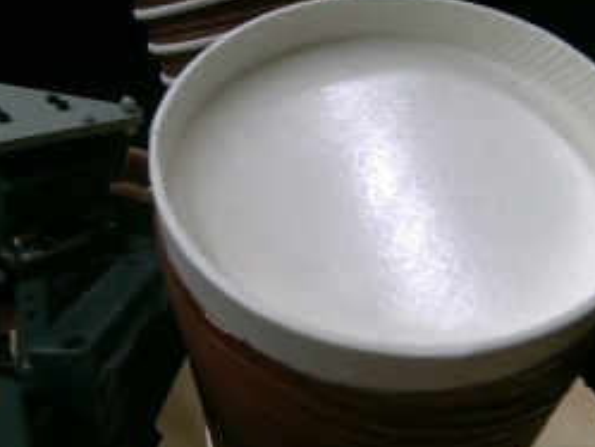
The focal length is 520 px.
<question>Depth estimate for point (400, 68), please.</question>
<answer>about 8.9 centimeters</answer>
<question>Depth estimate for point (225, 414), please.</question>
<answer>about 7.3 centimeters</answer>
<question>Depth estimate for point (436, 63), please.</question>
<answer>about 9.0 centimeters</answer>
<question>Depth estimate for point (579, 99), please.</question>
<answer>about 7.9 centimeters</answer>
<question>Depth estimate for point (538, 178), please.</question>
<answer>about 7.4 centimeters</answer>
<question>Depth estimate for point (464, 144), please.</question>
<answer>about 7.9 centimeters</answer>
